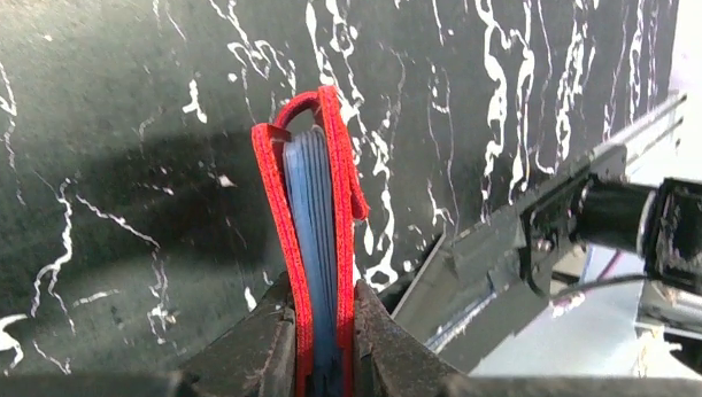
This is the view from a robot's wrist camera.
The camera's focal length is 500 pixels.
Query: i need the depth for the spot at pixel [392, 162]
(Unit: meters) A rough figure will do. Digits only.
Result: 0.28
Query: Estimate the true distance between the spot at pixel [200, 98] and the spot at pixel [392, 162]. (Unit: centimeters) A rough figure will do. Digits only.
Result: 12
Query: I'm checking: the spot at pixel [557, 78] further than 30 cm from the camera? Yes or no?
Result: Yes.
